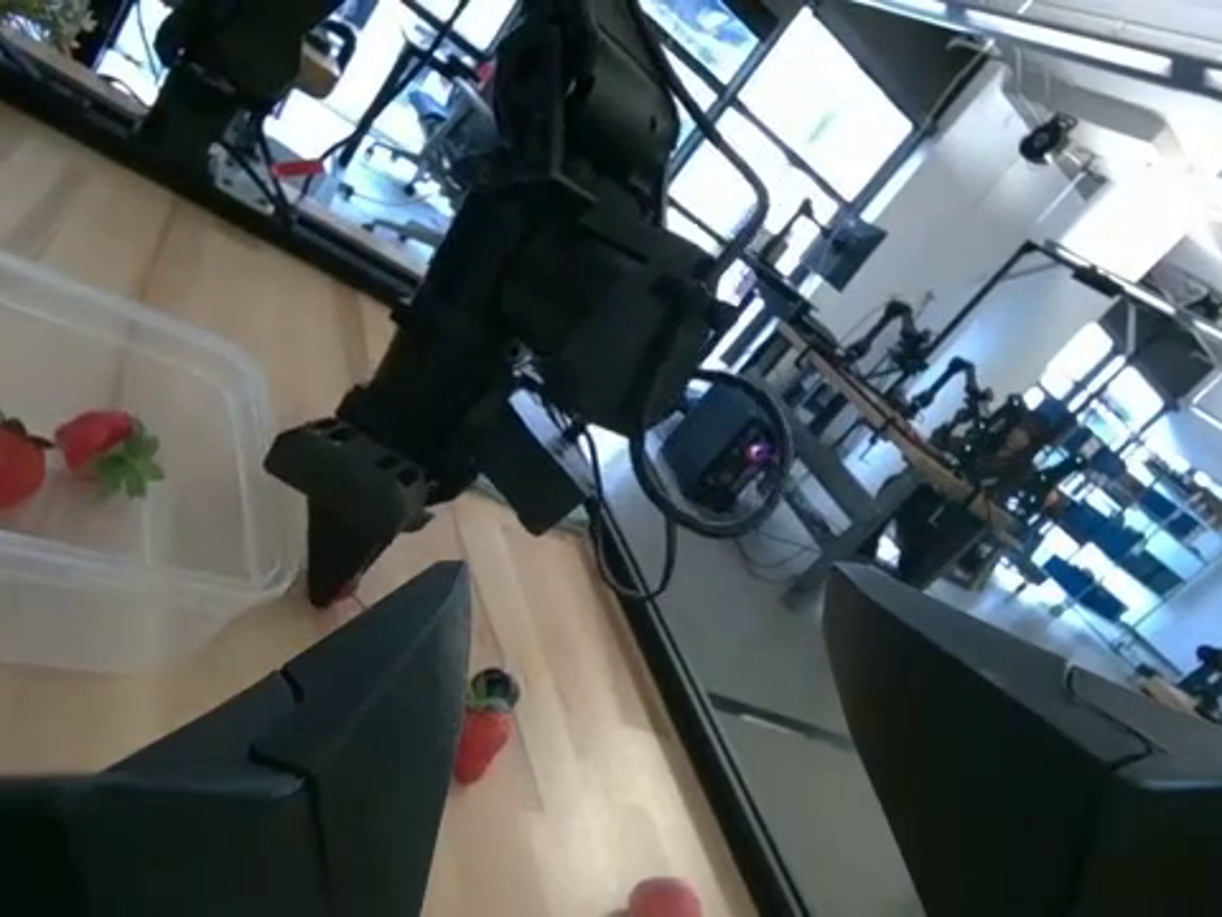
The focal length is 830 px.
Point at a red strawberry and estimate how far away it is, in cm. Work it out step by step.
Position in the image: (105, 441)
Endpoints: (109, 411), (109, 492)
Span in pixels = 492 - 411 = 81 px
Physical span ≈ 3.6 cm
Distance from the camera = focal length × physical span / span in pixels = 830 × 3.6 / 81 = 36.9 cm
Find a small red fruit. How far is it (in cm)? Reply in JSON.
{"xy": [3, 462], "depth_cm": 31.0}
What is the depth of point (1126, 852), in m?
0.059
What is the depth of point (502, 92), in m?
0.335
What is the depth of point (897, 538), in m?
3.467
